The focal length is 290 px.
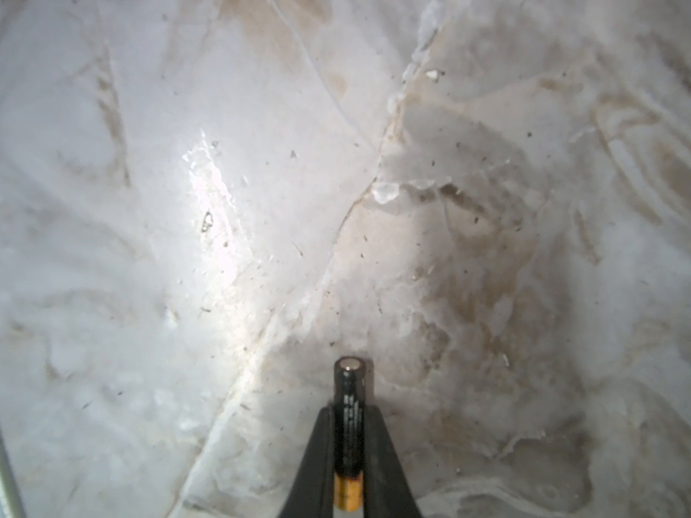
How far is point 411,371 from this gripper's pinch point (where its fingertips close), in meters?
0.03

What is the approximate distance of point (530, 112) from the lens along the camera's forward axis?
9.0 centimetres

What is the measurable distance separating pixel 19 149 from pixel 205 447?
0.10 meters

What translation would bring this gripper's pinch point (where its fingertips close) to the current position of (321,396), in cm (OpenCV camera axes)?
(-0.8, -0.7, 0.2)

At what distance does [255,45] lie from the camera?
3.38 inches

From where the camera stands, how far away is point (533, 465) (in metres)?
0.10

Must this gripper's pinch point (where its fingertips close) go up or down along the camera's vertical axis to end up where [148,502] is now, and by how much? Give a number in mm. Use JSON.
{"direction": "down", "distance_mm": 27}

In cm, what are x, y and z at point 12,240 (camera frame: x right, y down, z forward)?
(-10.2, -0.5, 9.0)

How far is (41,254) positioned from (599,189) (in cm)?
17.7

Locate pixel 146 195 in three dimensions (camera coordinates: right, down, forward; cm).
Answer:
(-6.1, -1.8, 8.9)

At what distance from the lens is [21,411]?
95mm

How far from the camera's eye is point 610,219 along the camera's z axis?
0.309 feet

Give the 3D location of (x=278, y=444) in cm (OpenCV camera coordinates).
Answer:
(-2.3, 5.8, 9.9)

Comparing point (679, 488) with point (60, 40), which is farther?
point (679, 488)

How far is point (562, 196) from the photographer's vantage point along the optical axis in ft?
0.30

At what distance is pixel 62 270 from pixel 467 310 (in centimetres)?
12.9

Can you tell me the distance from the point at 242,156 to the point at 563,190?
10.2cm

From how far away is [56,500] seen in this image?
9.9 centimetres

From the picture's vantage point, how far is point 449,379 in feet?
0.32

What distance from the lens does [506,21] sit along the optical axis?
87 mm

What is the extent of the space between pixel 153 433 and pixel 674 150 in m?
0.19

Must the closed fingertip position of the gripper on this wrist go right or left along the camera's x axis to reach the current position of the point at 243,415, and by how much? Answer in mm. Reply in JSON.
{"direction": "left", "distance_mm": 34}

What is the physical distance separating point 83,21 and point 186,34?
0.03 metres
